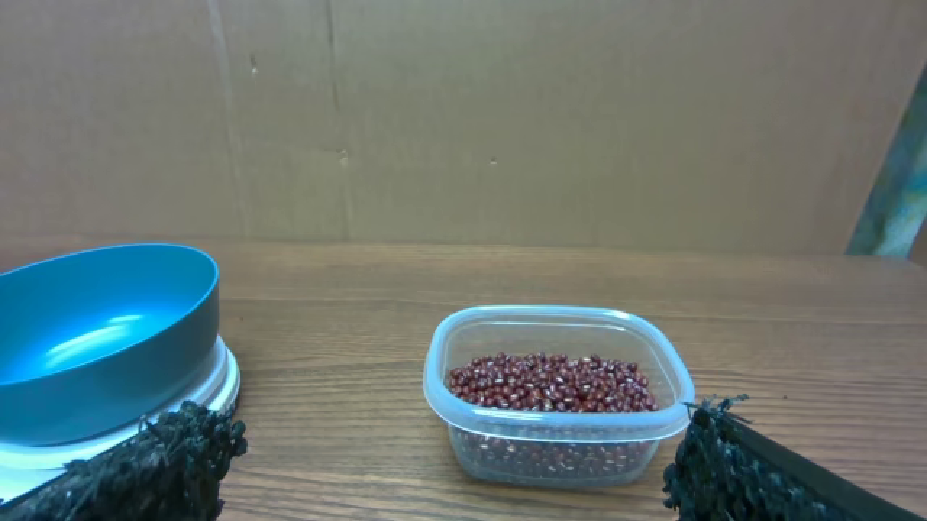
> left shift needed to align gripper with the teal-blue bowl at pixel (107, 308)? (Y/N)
Y
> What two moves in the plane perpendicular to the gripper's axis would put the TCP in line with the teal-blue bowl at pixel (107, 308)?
28.2 cm left, 12.0 cm down
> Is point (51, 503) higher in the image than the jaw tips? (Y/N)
N
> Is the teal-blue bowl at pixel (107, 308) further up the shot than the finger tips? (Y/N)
Y
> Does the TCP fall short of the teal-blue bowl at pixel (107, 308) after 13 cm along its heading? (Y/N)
Y
